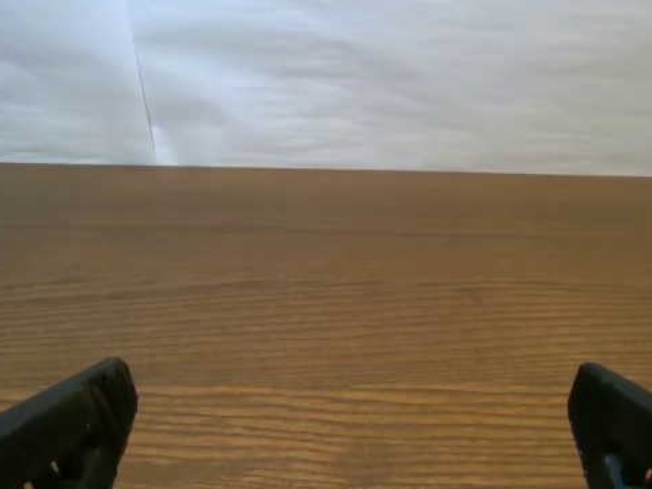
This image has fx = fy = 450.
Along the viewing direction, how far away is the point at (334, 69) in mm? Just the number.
567

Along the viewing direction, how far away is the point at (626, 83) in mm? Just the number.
568

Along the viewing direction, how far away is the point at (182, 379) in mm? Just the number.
317

